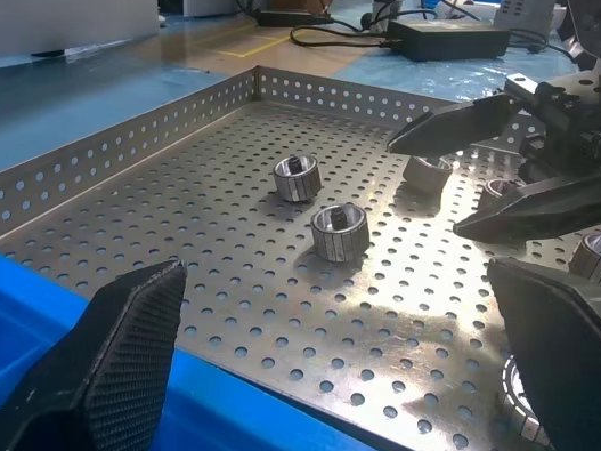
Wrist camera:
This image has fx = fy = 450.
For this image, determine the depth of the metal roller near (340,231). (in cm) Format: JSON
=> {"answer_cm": 26.8}
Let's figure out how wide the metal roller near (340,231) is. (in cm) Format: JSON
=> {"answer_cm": 3.3}
